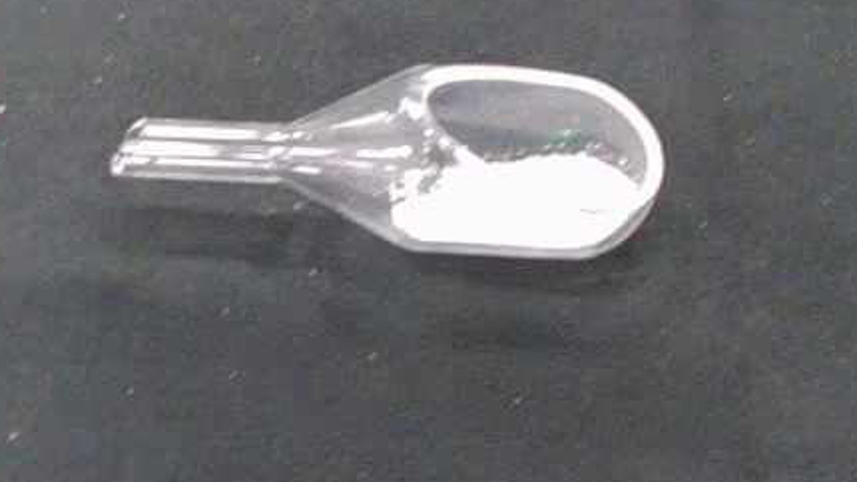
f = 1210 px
length the little white powder please
A rough figure will do.
0.04 meters
